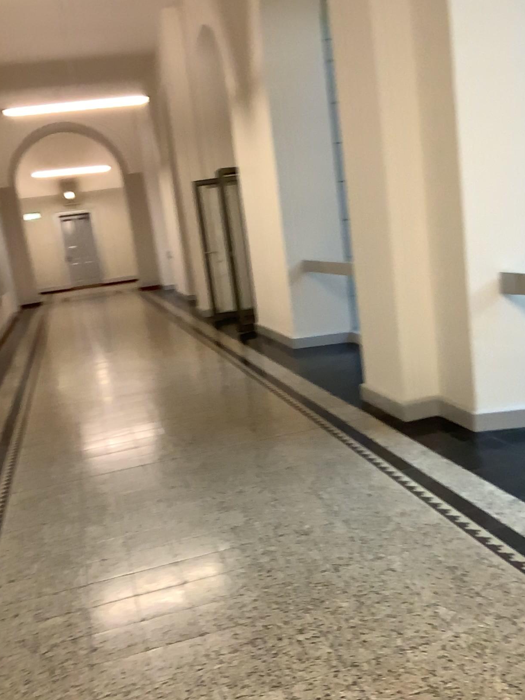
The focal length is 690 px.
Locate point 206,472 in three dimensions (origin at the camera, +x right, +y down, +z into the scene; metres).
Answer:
(-0.34, 0.73, 4.15)

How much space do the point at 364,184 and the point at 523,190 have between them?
1060 millimetres

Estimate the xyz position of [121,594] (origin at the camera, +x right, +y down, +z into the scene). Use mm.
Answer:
(-582, 1016, 2849)

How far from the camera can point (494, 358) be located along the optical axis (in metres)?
4.18

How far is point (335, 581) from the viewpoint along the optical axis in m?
2.74

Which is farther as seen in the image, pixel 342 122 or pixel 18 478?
pixel 342 122

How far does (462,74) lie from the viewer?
391cm

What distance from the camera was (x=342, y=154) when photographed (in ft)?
16.2

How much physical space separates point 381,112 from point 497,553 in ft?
9.10

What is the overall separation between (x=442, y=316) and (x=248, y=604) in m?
2.46

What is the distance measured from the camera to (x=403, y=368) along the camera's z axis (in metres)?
4.67

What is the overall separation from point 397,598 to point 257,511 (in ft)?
3.55

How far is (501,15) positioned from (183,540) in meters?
3.25

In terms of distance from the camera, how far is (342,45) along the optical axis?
4.58m

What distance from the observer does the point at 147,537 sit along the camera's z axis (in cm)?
337

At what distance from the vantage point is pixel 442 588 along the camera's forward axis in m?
2.60

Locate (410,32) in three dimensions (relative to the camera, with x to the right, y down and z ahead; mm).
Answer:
(889, -1915, 4229)

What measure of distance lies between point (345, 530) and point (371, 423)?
5.18 ft

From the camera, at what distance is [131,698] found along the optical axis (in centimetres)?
220
